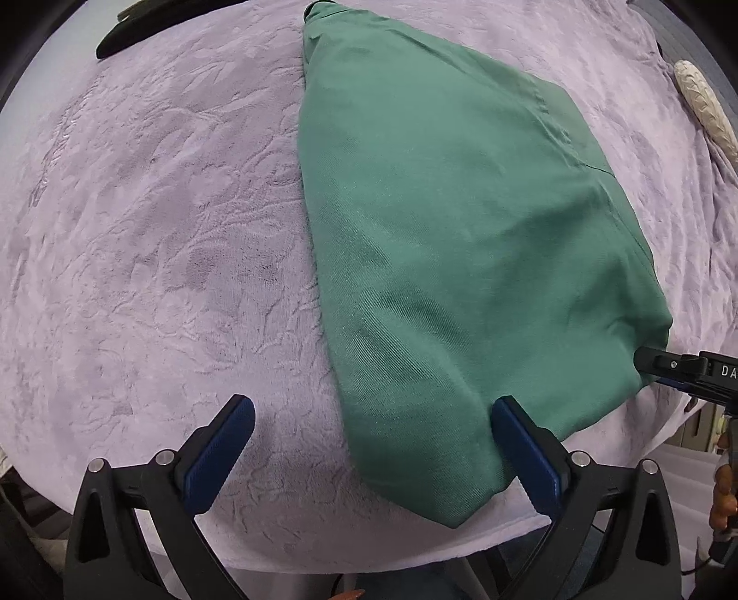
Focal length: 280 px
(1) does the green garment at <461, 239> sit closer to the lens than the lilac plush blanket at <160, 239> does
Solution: yes
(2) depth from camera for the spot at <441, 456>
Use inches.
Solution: It's 3.6in away.
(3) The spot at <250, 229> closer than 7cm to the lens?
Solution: no
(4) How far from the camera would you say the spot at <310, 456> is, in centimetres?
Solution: Roughly 13.4cm from the viewpoint.
